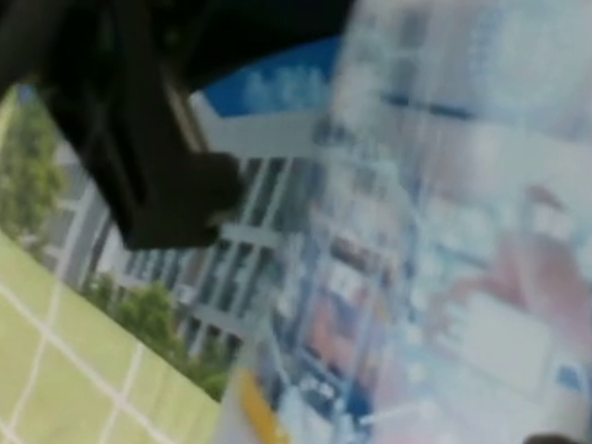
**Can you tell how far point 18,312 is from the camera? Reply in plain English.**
Looks like 14.7 inches.

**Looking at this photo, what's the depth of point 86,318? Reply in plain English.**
About 13.6 inches.

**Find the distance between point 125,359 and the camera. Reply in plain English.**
It's about 12.9 inches away.

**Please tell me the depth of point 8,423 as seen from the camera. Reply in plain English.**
Around 14.4 inches.

